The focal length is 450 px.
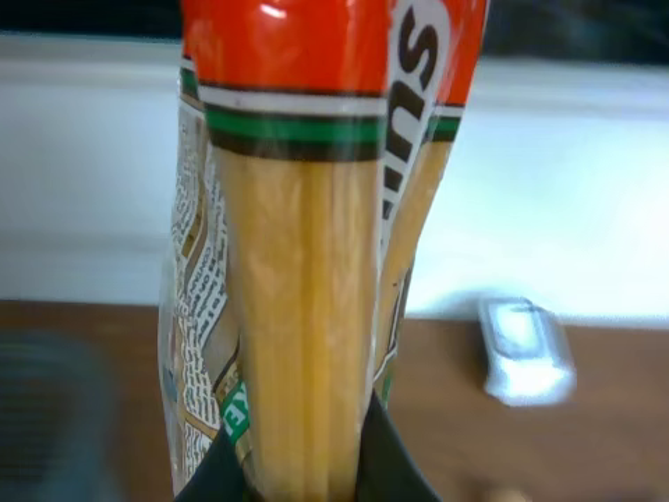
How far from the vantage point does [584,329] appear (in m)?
0.750

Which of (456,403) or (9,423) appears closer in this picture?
(9,423)

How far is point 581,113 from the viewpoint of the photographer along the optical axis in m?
0.483

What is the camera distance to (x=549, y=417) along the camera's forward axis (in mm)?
635

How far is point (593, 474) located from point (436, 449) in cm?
19.8

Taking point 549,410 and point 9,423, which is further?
point 549,410

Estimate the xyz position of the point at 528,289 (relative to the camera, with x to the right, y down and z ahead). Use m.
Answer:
(0.293, 0.058, 0.698)

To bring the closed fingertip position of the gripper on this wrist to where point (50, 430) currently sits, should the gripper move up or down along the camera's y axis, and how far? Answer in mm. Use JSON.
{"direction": "down", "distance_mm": 128}

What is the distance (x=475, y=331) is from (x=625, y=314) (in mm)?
246

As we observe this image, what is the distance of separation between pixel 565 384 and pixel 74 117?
0.695 metres

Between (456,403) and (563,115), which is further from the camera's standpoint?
(456,403)

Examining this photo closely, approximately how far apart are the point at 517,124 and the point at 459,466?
417 millimetres

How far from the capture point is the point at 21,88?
453 millimetres

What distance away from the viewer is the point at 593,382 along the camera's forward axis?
2.236 ft

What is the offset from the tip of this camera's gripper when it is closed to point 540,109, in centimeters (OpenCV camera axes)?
(21.8, -18.0, 38.2)

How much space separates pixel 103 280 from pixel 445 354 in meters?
0.527

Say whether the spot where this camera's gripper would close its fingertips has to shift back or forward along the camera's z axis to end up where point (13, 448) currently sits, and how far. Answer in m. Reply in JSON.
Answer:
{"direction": "forward", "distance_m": 0.320}

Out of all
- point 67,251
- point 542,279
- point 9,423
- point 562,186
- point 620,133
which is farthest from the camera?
point 542,279

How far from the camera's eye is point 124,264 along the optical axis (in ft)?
2.096

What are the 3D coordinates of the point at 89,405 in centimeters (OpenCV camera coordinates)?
(-17.2, 10.9, 30.8)

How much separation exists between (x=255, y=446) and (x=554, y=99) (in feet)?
1.640

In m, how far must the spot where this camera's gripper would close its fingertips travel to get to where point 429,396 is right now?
0.588

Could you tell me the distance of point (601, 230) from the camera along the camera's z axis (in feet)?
2.001

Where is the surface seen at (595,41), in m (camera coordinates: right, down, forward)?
(0.275, -0.222, 0.488)

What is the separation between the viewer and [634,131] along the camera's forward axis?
0.500 metres

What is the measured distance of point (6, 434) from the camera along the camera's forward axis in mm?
396

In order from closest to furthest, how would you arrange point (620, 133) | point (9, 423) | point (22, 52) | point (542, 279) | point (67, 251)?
1. point (9, 423)
2. point (22, 52)
3. point (620, 133)
4. point (67, 251)
5. point (542, 279)
